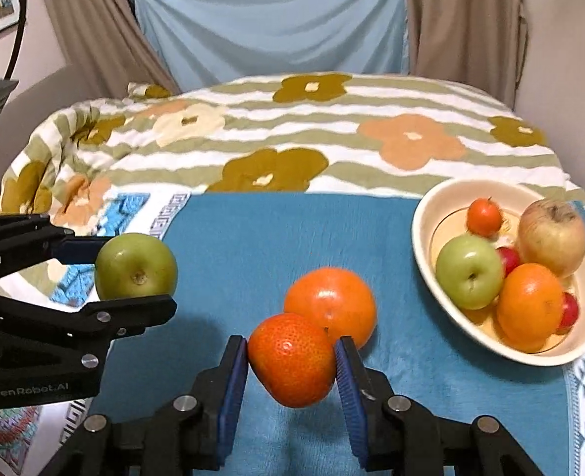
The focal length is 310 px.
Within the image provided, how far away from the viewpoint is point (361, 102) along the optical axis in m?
0.892

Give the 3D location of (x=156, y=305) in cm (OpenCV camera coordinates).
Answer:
(-7.0, 3.3, 14.2)

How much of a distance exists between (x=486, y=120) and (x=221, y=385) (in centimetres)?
105.3

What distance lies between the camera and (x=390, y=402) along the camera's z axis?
71 mm

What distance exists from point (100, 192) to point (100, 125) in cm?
47.0

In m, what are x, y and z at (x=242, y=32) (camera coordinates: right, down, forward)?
(-0.235, -1.020, 1.233)

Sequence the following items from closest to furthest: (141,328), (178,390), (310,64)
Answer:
(141,328)
(178,390)
(310,64)

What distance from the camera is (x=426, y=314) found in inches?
8.36

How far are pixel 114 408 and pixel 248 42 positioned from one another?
1.554 meters

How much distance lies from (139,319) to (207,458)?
0.093 metres

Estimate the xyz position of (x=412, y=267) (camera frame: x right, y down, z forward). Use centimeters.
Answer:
(10.3, 2.4, 24.4)

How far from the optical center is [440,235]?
9.99 inches

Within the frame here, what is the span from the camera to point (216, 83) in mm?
1441

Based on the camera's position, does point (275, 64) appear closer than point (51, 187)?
No

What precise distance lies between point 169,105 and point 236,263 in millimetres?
1068

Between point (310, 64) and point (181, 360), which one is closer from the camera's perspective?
point (181, 360)

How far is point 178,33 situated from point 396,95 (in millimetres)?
1138

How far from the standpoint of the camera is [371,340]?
0.673ft

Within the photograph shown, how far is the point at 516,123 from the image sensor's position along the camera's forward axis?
75.4 cm

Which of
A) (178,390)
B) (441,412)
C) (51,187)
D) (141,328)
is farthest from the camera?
(51,187)

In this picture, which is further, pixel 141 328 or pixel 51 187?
pixel 51 187

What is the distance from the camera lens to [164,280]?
6.17 inches

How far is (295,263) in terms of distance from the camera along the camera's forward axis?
0.870 ft
